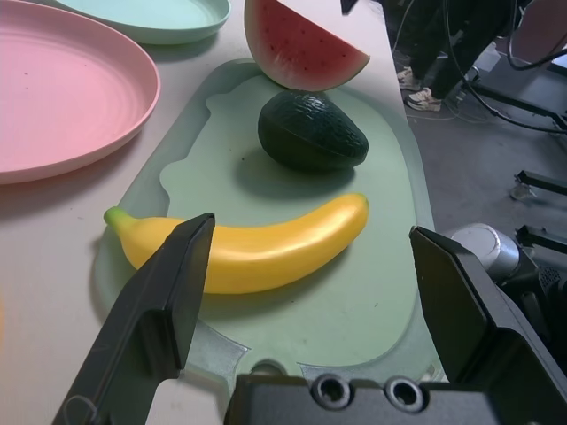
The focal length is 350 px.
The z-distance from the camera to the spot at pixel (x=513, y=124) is 217.9 cm.
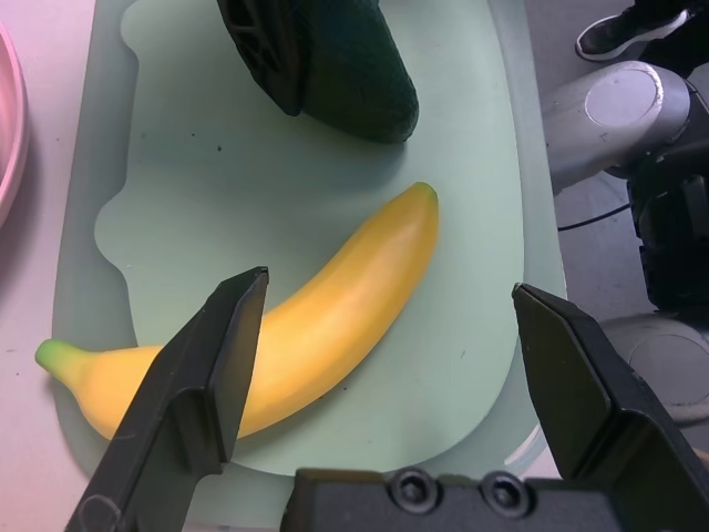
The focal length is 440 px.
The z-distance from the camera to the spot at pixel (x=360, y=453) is 17.6 cm.
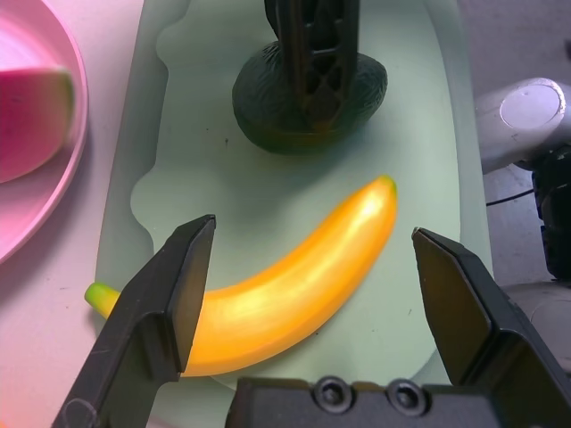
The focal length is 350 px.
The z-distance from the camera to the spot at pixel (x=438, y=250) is 10.6 cm.
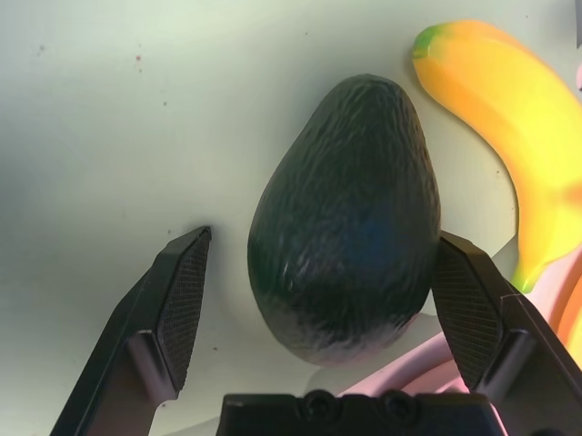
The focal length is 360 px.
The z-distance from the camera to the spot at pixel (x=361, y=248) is 9.3 cm.
